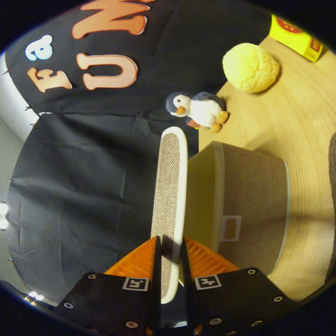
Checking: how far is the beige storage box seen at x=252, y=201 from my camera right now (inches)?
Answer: The beige storage box seen at x=252, y=201 has a depth from the camera of 7.2 inches.
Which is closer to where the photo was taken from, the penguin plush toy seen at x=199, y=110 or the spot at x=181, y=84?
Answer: The nearer to the camera, of the penguin plush toy seen at x=199, y=110 and the spot at x=181, y=84, is the penguin plush toy seen at x=199, y=110.
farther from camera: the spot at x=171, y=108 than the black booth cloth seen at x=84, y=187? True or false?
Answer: false
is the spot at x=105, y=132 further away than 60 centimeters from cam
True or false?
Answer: true
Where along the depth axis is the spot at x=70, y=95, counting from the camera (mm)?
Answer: The distance between the lens and the spot at x=70, y=95 is 784 millimeters.
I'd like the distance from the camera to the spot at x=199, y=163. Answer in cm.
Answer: The depth of the spot at x=199, y=163 is 27.0 centimeters.
